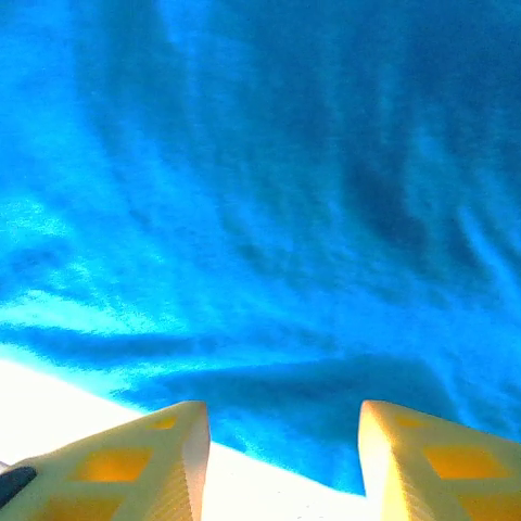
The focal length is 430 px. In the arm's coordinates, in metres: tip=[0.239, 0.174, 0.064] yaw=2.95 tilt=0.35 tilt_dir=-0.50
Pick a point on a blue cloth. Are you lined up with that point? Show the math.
Blue cloth: at (281, 212)
Where the gripper would land: (332, 323)
Error right in the image ≈ -0.016 m
Error up in the image ≈ 0.037 m
Image right, in the arm's axes = (cos(yaw), sin(yaw)) = (cos(2.95), sin(2.95)) = (-0.982, 0.190)
Image up, in the arm's axes = (-sin(yaw), cos(yaw)) = (-0.190, -0.982)
Move = error right × image right + error up × image up = -0.016 × (-0.982, 0.190) + 0.037 × (-0.190, -0.982) = (0.009, -0.039) m
Target = tip + move = (0.239, 0.174) + (0.009, -0.039) = (0.248, 0.135) m
Length of the move = √(0.009² + (-0.039)²) = 0.040 m
Lined up (within 0.02 m)? 0.040 ≥ 0.02, so no
